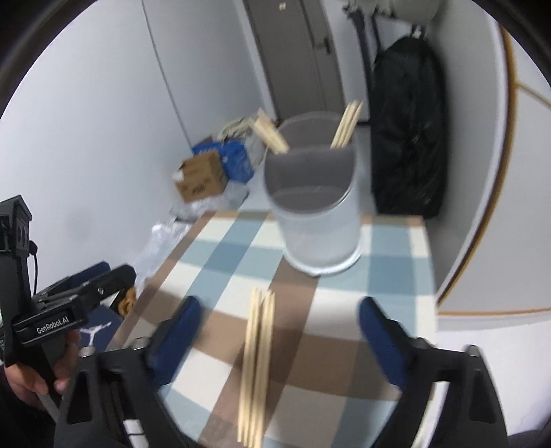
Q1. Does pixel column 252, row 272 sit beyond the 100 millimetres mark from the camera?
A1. yes

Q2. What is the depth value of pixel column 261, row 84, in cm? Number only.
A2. 195.3

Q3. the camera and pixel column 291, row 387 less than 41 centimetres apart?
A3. yes

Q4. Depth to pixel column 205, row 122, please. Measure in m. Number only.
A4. 1.327

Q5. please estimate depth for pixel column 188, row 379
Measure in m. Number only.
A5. 0.193

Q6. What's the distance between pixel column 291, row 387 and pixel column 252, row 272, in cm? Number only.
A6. 17.0

